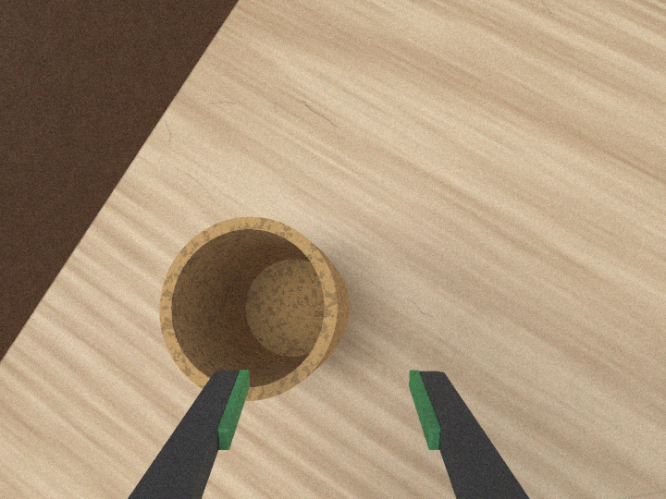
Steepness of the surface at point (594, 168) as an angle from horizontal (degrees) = 0 degrees
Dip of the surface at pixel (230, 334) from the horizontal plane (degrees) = 87 degrees
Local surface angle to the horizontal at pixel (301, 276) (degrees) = 0 degrees
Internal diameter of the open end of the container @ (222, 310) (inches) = 1.9 in
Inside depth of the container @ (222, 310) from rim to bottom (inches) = 2.7 in
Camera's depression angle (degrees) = 80 degrees
